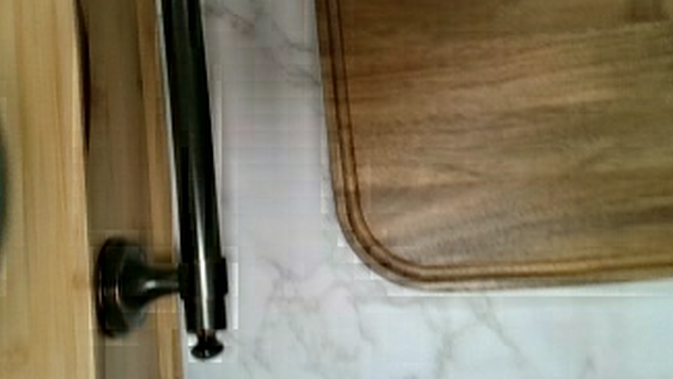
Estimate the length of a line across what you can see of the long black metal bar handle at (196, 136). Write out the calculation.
Actual size ≈ 2.0 cm
Opposite edges: (173, 138), (210, 135)
Apparent size = √((210 - 173)² + (138 - 135)²) = 37 px
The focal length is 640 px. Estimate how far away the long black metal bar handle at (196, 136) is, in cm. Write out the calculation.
Distance from the camera = focal length · actual size / apparent size = 640 · 2.0 / 37 = 34.6 cm
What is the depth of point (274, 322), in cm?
40.9
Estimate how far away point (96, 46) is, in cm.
34.6
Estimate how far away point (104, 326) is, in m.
0.32
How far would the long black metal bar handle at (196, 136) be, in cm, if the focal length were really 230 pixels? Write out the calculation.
Distance from the camera = focal length · actual size / apparent size = 230 · 2.0 / 37 = 12.4 cm
